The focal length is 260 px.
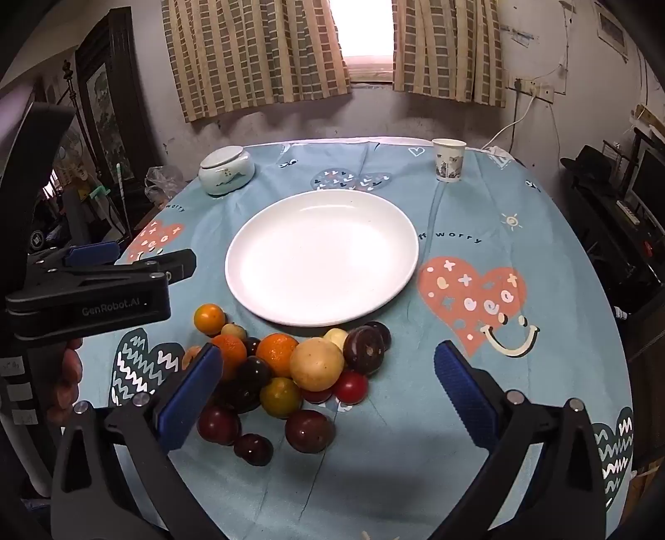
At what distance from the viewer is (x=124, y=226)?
1.406m

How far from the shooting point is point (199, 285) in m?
0.343

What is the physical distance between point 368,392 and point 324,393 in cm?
4.4

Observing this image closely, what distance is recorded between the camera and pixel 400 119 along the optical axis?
3.160ft

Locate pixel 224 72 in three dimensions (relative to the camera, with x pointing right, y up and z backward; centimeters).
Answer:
(-50.5, 95.9, -87.1)

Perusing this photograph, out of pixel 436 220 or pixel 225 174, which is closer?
pixel 436 220

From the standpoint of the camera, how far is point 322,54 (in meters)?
0.740

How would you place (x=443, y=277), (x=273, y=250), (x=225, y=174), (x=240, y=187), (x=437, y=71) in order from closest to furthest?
(x=443, y=277) < (x=273, y=250) < (x=225, y=174) < (x=240, y=187) < (x=437, y=71)

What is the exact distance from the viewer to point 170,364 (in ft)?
0.839

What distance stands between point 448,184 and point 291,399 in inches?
18.54

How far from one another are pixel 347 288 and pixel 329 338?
89 mm

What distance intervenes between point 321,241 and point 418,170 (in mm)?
300

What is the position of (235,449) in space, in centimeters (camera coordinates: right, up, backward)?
(-8.4, -15.9, -17.6)

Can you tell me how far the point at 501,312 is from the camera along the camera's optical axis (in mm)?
252

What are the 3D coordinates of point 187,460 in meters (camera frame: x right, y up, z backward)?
(-0.144, -0.192, -0.175)

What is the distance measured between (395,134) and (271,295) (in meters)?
1.040

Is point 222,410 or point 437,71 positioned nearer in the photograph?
point 222,410

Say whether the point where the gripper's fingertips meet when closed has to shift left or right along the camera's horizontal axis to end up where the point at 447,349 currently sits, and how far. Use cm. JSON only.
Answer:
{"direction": "right", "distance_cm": 5.0}

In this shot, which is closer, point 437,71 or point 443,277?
point 443,277

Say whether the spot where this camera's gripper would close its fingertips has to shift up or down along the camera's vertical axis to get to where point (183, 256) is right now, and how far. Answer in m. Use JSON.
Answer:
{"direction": "up", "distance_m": 0.046}

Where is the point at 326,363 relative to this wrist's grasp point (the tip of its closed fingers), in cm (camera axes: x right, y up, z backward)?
(-0.3, -3.5, -6.2)

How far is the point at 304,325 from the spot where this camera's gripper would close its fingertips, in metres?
0.121

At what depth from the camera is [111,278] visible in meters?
0.077

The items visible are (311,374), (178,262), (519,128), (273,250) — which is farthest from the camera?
(519,128)

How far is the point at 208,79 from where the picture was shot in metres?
0.858

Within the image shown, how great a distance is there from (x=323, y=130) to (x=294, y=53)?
16.28 inches

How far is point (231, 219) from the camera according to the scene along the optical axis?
44.5 centimetres
